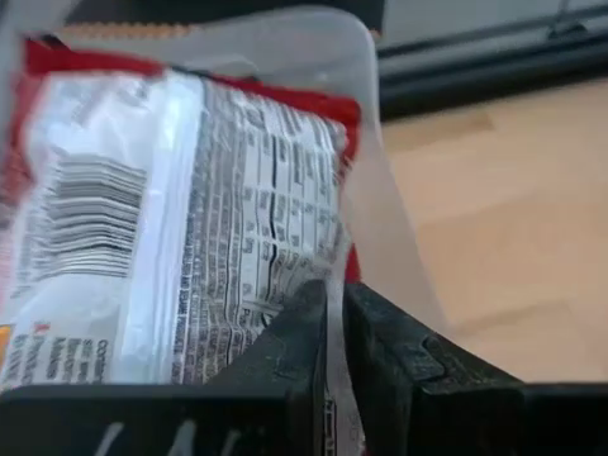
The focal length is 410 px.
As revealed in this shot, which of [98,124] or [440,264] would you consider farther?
[440,264]

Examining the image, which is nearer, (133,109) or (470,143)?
(133,109)

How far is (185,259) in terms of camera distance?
0.10 meters

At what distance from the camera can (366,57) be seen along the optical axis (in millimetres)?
145

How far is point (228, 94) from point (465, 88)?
0.15m

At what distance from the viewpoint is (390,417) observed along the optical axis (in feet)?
0.23

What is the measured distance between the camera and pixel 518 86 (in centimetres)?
22.8

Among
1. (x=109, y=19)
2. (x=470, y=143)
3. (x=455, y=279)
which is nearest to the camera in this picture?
(x=455, y=279)

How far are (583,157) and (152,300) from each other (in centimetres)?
21.5

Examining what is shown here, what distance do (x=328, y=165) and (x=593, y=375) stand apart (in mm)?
128

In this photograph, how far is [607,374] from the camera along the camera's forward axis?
0.501 ft

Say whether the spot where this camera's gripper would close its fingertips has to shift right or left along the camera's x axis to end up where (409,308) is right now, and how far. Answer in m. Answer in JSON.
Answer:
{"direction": "right", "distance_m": 0.035}

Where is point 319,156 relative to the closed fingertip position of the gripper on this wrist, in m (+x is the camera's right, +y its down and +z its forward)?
(-0.003, -0.042, 0.017)

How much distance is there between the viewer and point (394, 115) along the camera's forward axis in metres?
0.23

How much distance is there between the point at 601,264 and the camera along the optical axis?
6.91 inches

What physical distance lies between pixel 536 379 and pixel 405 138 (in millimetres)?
129

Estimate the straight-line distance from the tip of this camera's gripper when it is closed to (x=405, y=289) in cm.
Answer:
7.3

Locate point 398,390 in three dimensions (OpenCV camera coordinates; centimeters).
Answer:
(1.5, 2.6, 6.5)

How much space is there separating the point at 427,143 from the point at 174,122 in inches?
5.87

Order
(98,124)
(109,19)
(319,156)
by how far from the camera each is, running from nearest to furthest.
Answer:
(98,124) → (319,156) → (109,19)

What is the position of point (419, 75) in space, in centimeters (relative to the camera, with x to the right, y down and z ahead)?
(6.3, -8.3, 22.3)

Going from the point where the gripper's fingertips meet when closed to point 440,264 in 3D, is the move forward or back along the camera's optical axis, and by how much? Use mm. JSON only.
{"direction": "forward", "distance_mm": 71}

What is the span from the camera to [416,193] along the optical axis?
20.2cm

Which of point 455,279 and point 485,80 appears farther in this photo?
point 485,80

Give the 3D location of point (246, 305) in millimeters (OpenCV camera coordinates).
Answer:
(-14, 19, 99)

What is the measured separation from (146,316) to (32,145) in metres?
0.05

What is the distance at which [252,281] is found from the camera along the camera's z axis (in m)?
0.10
